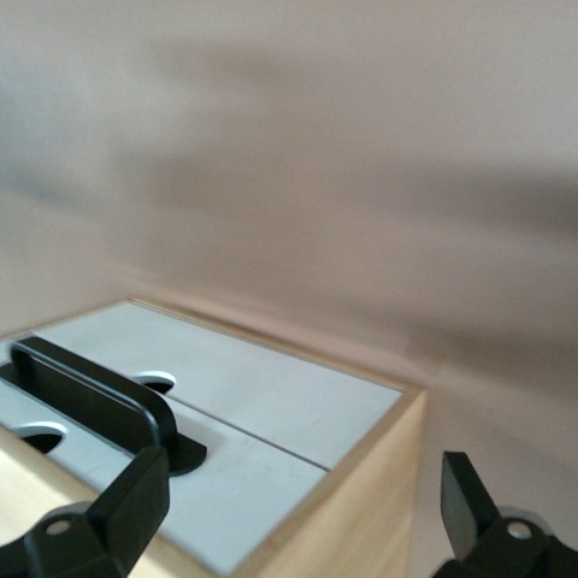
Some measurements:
How far does the arm still need to advance before the fingertips are even with the handle at (94, 396)?
[1] 13.1 cm
[2] 5.2 cm
[3] 20.8 cm
[4] 8.2 cm
Answer:
1
In the left-right direction, how far is the handle at (94, 396) from the fingers?
[1] 14.5 cm to the right
[2] 14.5 cm to the left
Answer:
2
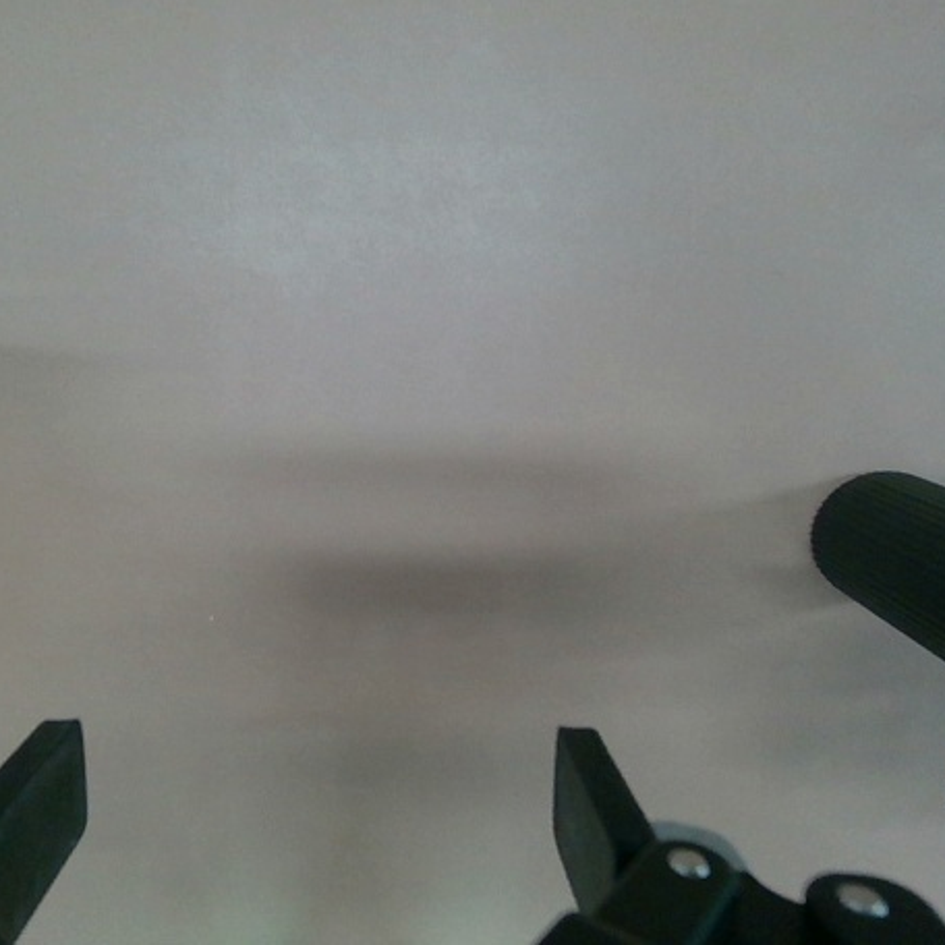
How far does the arm still need to advance before the fingertips are even with the black vase?
[1] 29.5 cm
[2] 53.8 cm
Answer:
1
In the left-right direction, how far is the black vase from the fingers?
[1] 32.7 cm to the right
[2] 32.7 cm to the left
Answer:
1
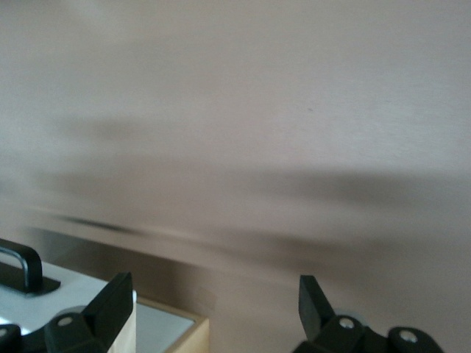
How far does the arm still need to advance before the fingertips are even with the handle at (28, 281)?
[1] 88.4 cm
[2] 40.7 cm
[3] 8.6 cm
[4] 18.8 cm
Answer:
3
In the left-right direction, how far is the handle at (28, 281) from the fingers?
[1] 17.6 cm to the left
[2] 17.6 cm to the right
Answer:
1
